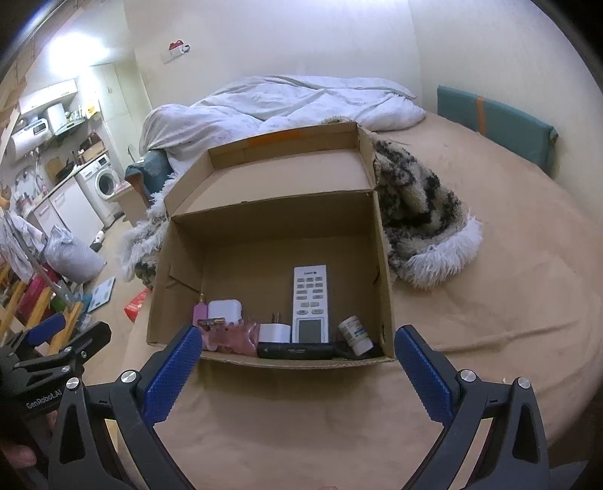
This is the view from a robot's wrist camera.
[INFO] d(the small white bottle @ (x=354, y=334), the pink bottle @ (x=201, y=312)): 22 cm.
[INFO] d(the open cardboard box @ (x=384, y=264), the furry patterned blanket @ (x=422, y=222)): 19 cm.
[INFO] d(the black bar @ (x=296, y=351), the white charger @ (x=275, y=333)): 4 cm.
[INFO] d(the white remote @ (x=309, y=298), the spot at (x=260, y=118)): 111 cm.
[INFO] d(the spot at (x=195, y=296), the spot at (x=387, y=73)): 187 cm.
